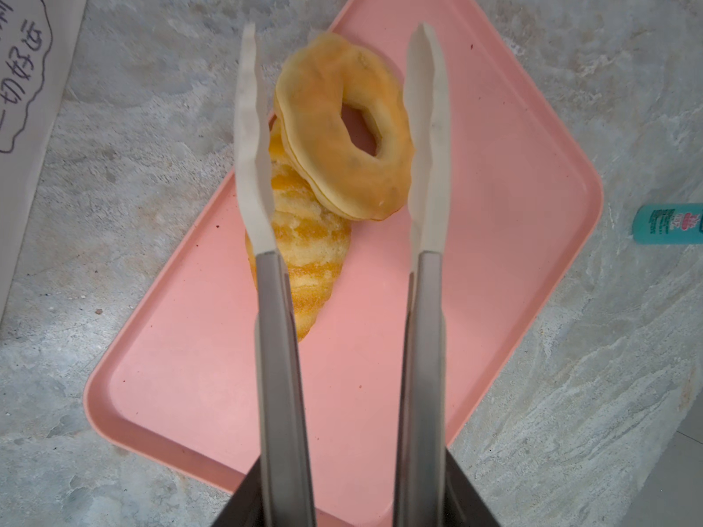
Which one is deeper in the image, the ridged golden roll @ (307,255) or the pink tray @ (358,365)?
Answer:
The pink tray
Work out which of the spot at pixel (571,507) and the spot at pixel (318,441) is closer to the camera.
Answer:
The spot at pixel (318,441)
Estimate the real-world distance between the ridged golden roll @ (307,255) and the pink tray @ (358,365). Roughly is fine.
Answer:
Approximately 11cm
